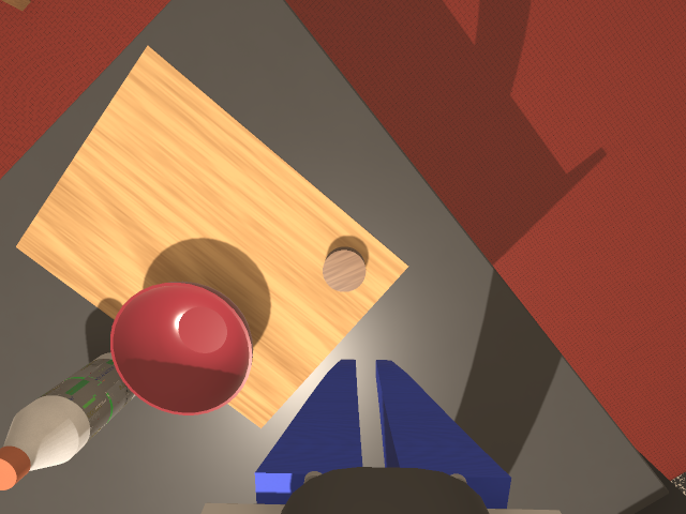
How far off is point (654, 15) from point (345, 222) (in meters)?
1.384

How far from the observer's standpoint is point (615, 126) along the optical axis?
3.874 ft

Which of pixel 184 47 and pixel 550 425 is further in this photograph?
pixel 550 425

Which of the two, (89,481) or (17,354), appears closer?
(17,354)

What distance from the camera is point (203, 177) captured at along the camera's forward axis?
38.3 centimetres

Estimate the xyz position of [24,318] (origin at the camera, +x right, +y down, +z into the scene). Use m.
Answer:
(-0.368, 0.071, 0.421)

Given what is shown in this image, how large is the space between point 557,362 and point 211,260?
404mm

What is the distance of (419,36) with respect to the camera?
3.754 feet

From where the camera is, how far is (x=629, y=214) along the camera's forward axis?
1.235m

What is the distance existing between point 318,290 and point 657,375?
1568 millimetres

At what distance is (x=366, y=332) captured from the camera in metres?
0.413

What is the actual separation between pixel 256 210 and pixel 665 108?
1427mm

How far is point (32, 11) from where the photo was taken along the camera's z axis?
3.807ft

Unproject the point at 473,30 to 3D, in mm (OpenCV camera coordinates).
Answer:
(405, -705, 1136)

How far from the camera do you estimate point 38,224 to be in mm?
398

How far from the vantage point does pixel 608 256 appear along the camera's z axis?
4.150ft

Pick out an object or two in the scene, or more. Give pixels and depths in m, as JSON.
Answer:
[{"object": "bowl", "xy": [182, 347], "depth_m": 0.417}, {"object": "bottle", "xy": [62, 420], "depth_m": 0.325}, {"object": "cylinder", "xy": [344, 269], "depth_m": 0.377}]

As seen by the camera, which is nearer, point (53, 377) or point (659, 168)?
point (53, 377)
